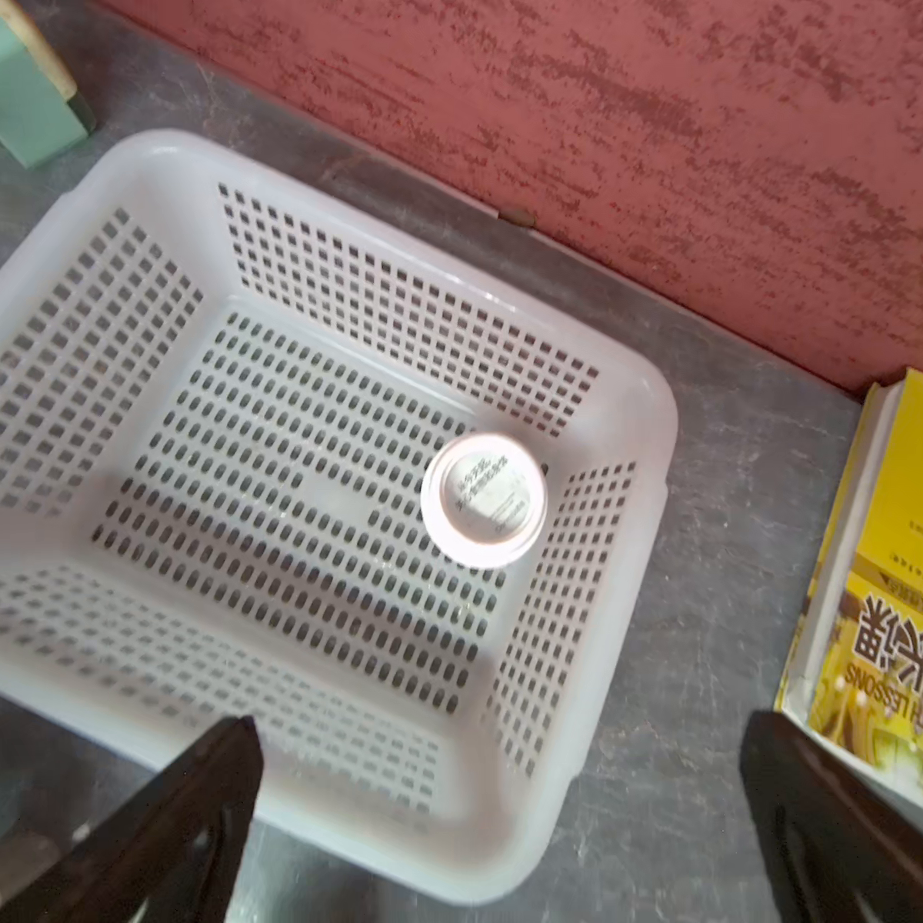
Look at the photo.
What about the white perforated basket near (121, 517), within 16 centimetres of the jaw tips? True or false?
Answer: false
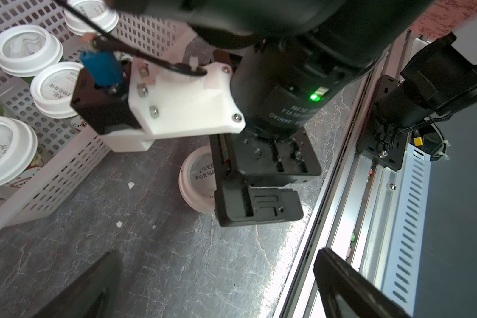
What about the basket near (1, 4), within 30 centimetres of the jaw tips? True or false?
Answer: false
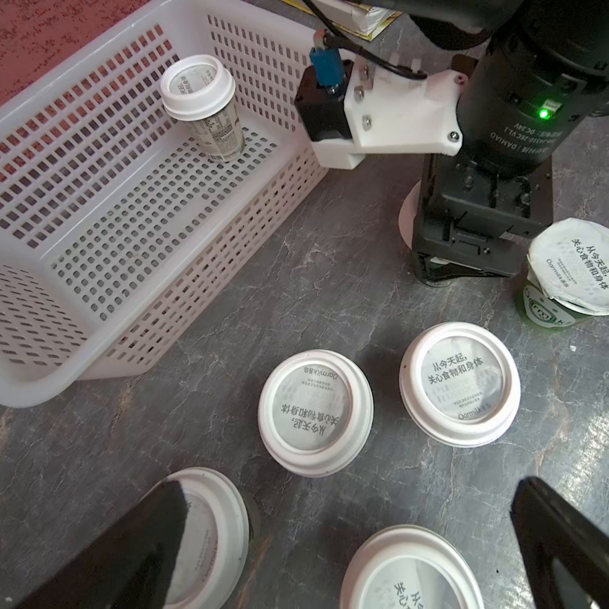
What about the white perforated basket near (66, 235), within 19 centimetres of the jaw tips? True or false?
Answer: false
